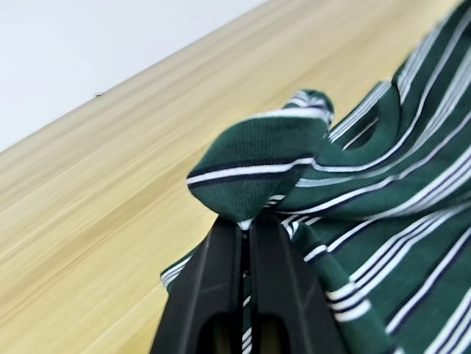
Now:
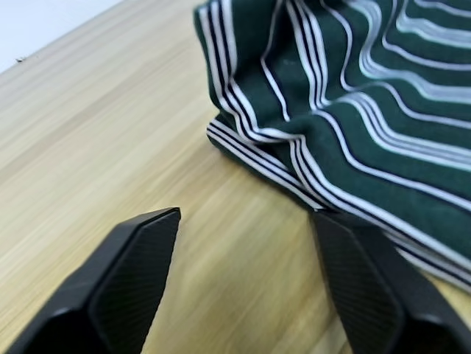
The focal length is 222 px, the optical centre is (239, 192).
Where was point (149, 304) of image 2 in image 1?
on the gripper
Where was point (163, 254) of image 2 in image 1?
on the gripper
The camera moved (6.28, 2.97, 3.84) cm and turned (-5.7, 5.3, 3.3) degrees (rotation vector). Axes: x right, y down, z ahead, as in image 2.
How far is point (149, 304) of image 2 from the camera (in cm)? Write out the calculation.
Match in image 1: it moves with the camera, so can't triangulate
Depth: about 7.2 cm
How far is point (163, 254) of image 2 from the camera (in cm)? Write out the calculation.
Match in image 1: it moves with the camera, so can't triangulate
Depth: about 8.4 cm
